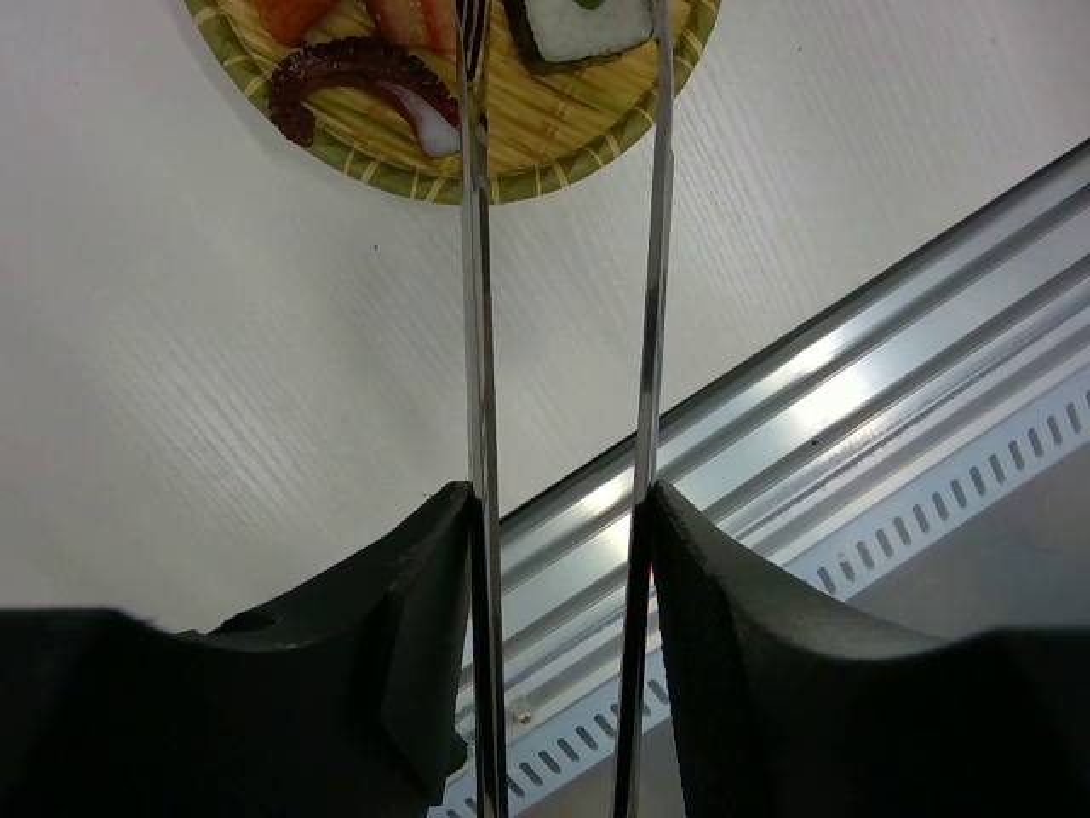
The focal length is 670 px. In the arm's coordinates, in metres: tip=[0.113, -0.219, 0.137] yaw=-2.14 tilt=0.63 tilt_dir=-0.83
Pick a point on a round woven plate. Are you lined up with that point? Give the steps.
Round woven plate: pixel (562, 126)
Spot straight below the gripper: (504, 377)
Offset right in the image ≈ 0.021 m
Offset up in the image ≈ 0.092 m
Image right, in the arm's axes = (cos(yaw), sin(yaw)) = (cos(-2.14), sin(-2.14)) = (-0.539, -0.842)
Image up, in the arm's axes = (-sin(yaw), cos(yaw)) = (0.842, -0.539)
Move = offset right · image right + offset up · image up = 0.021 · (-0.539, -0.842) + 0.092 · (0.842, -0.539) = (0.066, -0.067) m
Target = tip + move = (0.113, -0.219) + (0.066, -0.067) = (0.179, -0.286) m
Distance to move = √(0.066² + (-0.067)²) = 0.094 m
Lined up (within 0.02 m)? 0.094 ≥ 0.02, so no
